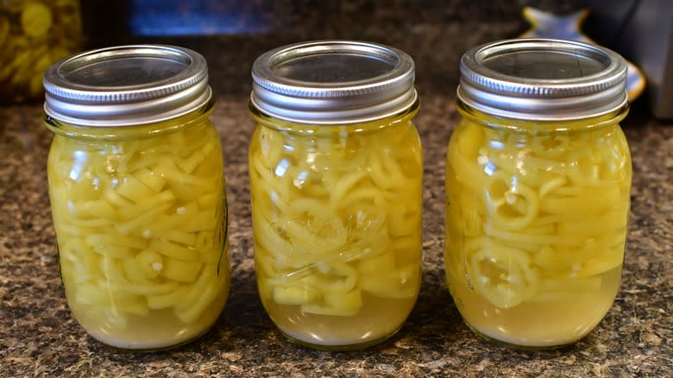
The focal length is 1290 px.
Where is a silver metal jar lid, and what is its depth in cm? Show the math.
Position in the image: (126, 85)
Edge pixels: (47, 93), (207, 78)
Apparent span = √((207 - 47)² + (93 - 78)²) = 161 px
Actual span ≈ 7.1 cm
Depth = focal length · actual span / apparent span = 1290 · 7.1 / 161 = 56.9 cm
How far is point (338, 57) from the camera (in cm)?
60.7
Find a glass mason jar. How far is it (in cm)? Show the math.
Position in the image: (336, 191)
Edge pixels: (334, 40), (342, 349)
Apparent span = √((342 - 334)² + (349 - 40)²) = 309 px
Actual span ≈ 13.9 cm
Depth = focal length · actual span / apparent span = 1290 · 13.9 / 309 = 58.0 cm
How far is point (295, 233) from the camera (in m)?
0.58
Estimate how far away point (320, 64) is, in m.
0.60
